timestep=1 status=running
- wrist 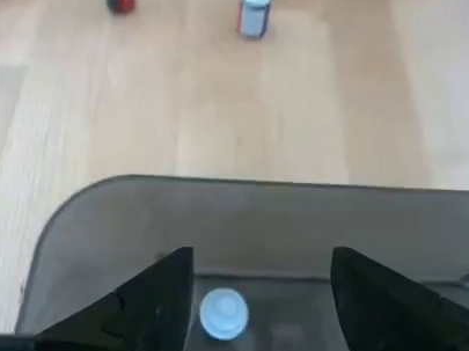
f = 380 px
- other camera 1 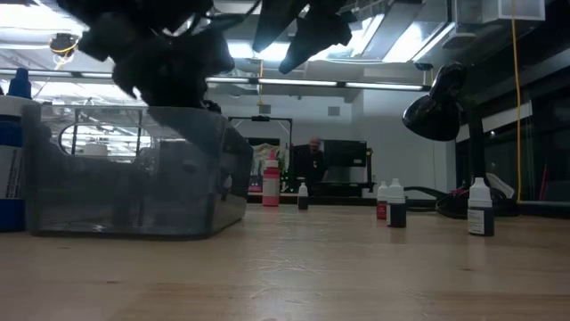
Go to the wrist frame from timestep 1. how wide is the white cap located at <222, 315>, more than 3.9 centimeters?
No
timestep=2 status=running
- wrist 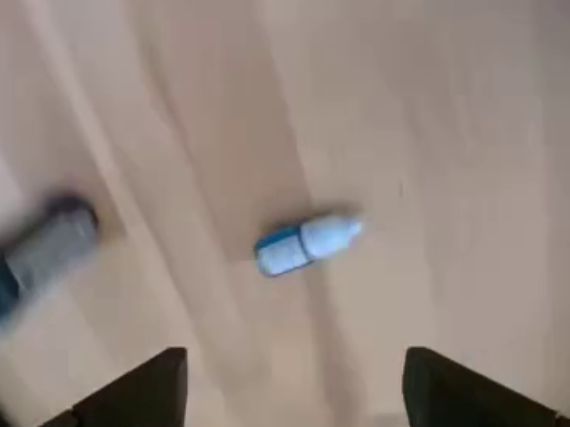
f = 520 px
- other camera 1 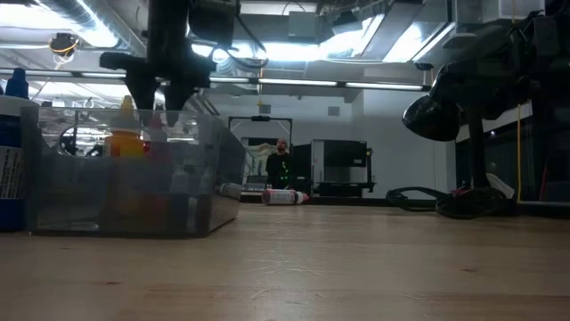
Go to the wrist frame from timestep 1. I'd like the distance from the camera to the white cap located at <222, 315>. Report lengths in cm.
13.3 centimeters
